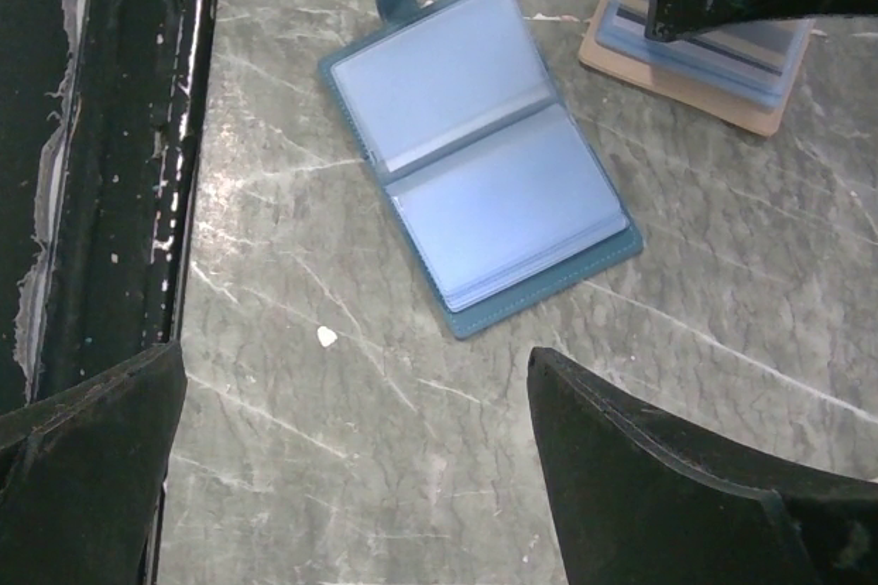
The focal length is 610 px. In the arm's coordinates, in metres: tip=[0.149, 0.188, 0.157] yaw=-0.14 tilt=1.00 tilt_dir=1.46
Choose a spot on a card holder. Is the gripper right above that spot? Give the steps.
Card holder: at (494, 185)
Going straight down, the gripper lands at: (376, 365)
Gap right in the picture ≈ 0.057 m
Gap up in the picture ≈ 0.085 m
Picture right, in the arm's axes = (cos(yaw), sin(yaw)) = (cos(-0.14), sin(-0.14)) = (0.990, -0.140)
Picture up, in the arm's axes = (-sin(yaw), cos(yaw)) = (0.140, 0.990)
Move = gap right · picture right + gap up · picture up = 0.057 · (0.990, -0.140) + 0.085 · (0.140, 0.990) = (0.068, 0.076) m
New position = tip + move = (0.149, 0.188) + (0.068, 0.076) = (0.217, 0.264) m
Distance to move = √(0.068² + 0.076²) = 0.102 m
Lined up (within 0.02 m)? 0.102 ≥ 0.02, so no
